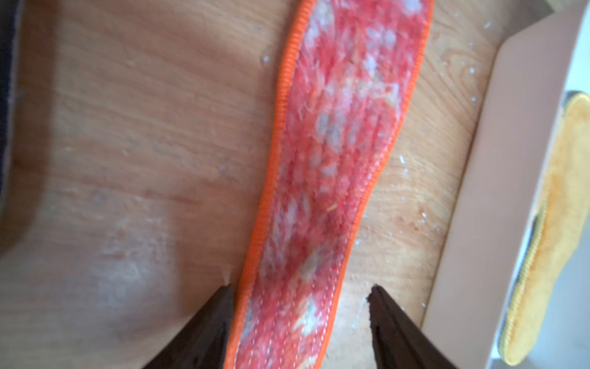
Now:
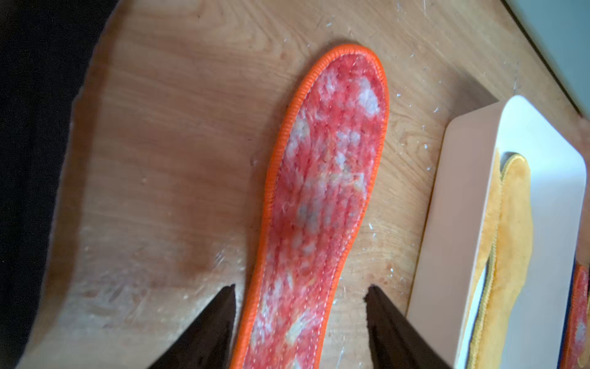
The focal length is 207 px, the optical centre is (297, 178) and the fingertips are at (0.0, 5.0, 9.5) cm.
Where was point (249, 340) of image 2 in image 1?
[258, 268]
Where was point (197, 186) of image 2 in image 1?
[195, 79]
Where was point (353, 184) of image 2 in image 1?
[385, 98]
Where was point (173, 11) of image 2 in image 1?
out of view
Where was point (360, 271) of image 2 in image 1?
[387, 211]
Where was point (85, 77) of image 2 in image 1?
out of view
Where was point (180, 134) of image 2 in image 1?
[173, 7]
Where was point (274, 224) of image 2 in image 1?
[288, 130]
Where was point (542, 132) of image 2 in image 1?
out of view
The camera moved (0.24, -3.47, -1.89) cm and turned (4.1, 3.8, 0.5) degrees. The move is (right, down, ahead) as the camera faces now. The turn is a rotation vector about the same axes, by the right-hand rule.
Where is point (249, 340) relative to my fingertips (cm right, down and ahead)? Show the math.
Same point in image 1: (258, 268)
Lens distortion: small, but non-square pixels can throw off triangulation
Depth ≈ 11.3 cm
Right of the camera ≈ -2.7 cm
Down from the camera ≈ 8.3 cm
Offset = (right, down, depth) − fingertips = (-2.7, 8.3, 11.3) − (0.0, 5.0, 9.5) = (-2.7, 3.3, 1.8) cm
Is that point where the fingertips would close? no
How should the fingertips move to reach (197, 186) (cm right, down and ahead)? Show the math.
Same point in image 1: (195, 79)
Lens distortion: small
Corrected for the turn = (195, 79) rotated by (-4.1, -3.8, -0.5) degrees = (180, 94)
Parallax in y = 94 − 186 = -92 px
Pixels from centre = 94 − 178 = -84 px
Depth = (focal length × move down − pixels from centre × move ahead) / parallax = (207 × (-3.47) − (-84) × (-1.89)) / (-92) = (-718.29 − 158.76) / (-92) = -877.05 / (-92) = 9.5 cm
Right of the camera = (x − centre x) × depth / focal length = (197 − 297) × 9.5 / 207 = -4.6 cm
Down from the camera = (y − centre y) × depth / focal length = (186 − 178) × 9.5 / 207 = 0.4 cm
Offset = (right, down, depth) − fingertips = (-4.6, 0.4, 9.5) − (0.0, 5.0, 9.5) = (-4.6, -4.6, 0.0) cm
Is that point where the fingertips would close? no
